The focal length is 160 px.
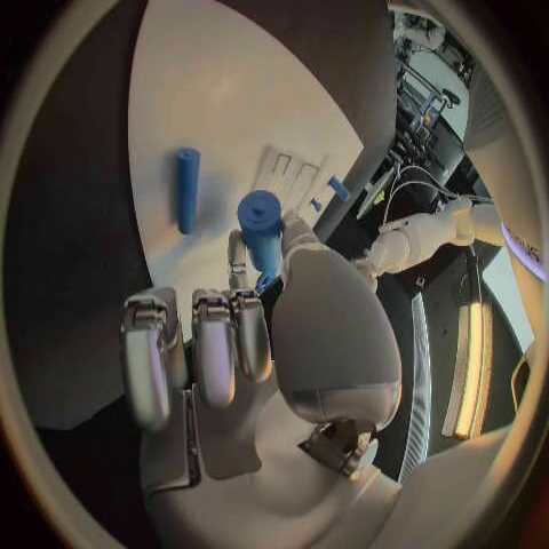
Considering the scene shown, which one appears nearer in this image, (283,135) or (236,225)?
(283,135)

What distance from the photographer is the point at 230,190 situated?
0.423ft

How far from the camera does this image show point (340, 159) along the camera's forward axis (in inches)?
9.17

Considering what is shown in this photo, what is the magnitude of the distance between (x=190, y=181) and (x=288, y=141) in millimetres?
104

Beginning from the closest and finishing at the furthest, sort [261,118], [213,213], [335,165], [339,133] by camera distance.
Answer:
[261,118] < [213,213] < [339,133] < [335,165]

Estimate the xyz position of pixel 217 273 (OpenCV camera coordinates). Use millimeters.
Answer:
(-76, 1, 211)

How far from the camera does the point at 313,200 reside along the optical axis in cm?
25.3

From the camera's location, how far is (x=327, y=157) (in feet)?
0.66

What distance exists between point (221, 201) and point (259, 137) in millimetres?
56

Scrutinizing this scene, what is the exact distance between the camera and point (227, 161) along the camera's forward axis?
106 mm

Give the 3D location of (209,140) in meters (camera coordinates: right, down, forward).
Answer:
(-0.041, -0.072, 0.084)

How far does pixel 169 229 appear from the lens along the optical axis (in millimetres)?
108

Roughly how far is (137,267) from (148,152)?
3.20 inches

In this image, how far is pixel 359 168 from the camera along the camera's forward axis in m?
0.35

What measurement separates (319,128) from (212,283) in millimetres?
216

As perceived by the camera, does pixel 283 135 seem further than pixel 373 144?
No

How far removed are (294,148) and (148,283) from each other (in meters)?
0.19

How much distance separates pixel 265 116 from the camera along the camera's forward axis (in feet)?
0.32

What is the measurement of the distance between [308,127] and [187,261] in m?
0.17

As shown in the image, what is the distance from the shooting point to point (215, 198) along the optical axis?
0.12 metres

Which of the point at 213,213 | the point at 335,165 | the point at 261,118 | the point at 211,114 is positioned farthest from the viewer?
the point at 335,165

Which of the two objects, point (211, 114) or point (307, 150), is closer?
point (211, 114)

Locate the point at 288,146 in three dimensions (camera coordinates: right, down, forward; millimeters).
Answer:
(18, -103, 137)
